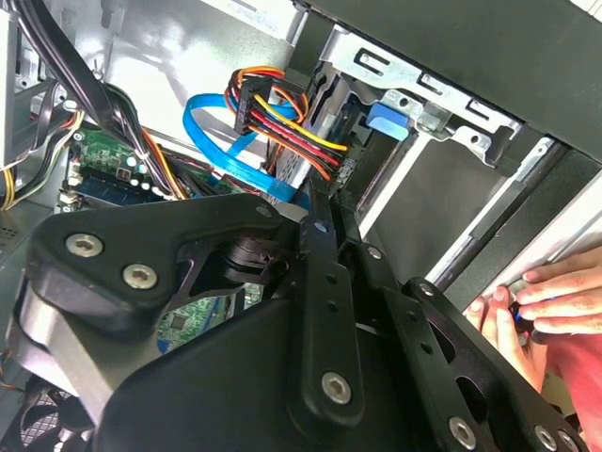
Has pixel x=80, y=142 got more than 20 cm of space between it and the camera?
yes
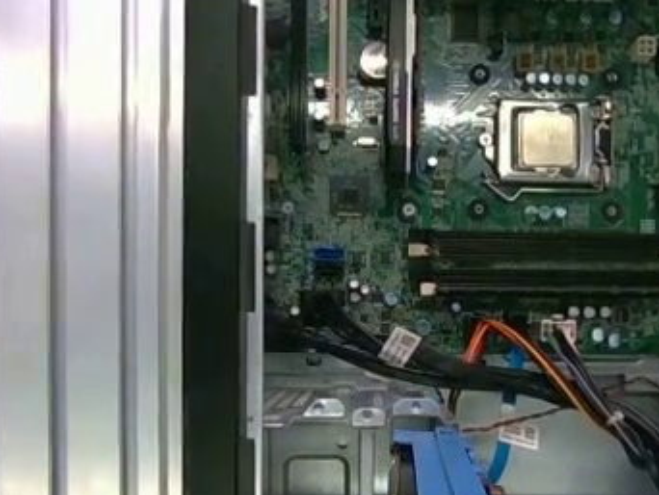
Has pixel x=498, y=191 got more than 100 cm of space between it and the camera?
no
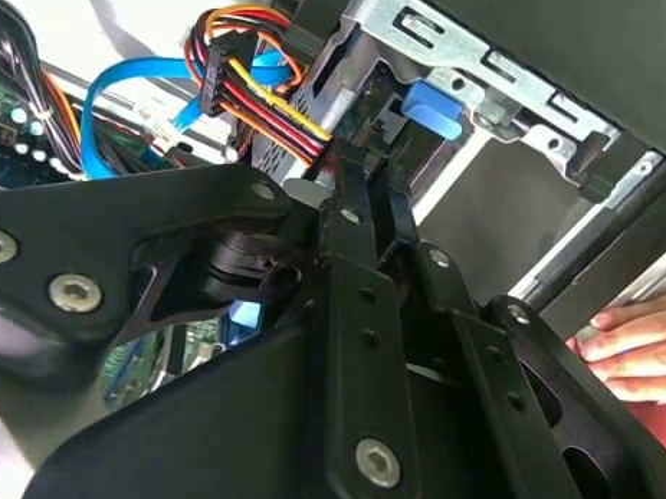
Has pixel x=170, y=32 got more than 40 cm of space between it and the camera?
no
